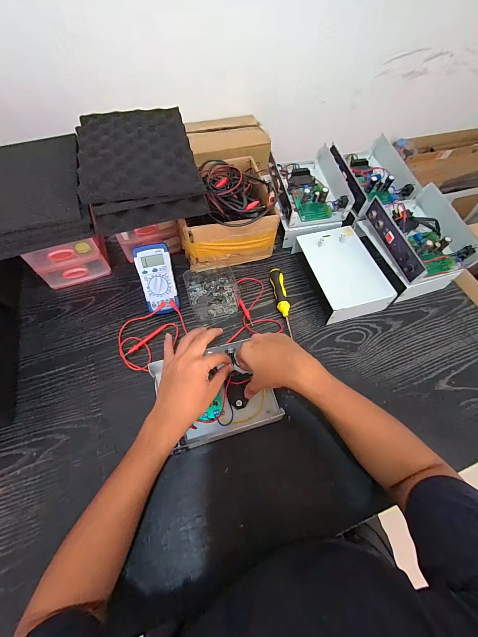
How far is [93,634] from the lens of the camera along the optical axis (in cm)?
28.6

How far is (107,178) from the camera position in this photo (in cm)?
46.5

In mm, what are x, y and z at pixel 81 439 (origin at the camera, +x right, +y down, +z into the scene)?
(-268, 205, 475)

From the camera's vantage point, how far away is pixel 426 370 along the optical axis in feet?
1.792

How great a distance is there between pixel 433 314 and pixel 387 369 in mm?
184

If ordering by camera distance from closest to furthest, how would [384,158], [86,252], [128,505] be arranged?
[128,505] < [86,252] < [384,158]

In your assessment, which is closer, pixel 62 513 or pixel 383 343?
pixel 62 513

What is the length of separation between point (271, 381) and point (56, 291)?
53.3 centimetres

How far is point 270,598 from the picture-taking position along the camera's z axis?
1.256ft

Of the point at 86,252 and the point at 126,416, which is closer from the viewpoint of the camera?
the point at 126,416

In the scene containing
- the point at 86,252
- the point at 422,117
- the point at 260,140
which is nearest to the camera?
the point at 86,252

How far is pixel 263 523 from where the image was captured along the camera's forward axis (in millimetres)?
431

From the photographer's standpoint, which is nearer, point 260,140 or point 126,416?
point 126,416

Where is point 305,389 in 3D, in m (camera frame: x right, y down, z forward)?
(0.092, 0.097, 0.380)

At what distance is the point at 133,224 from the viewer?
1.585 feet

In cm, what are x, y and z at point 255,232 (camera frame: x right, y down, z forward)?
(3.4, -18.1, 57.0)

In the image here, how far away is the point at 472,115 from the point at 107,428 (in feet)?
6.200

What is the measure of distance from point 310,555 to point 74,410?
0.447 m

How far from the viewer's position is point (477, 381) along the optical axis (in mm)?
540

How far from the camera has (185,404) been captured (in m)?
0.383

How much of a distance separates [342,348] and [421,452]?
0.227 m

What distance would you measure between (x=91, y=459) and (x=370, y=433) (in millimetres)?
434

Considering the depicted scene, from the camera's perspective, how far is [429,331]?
584 millimetres
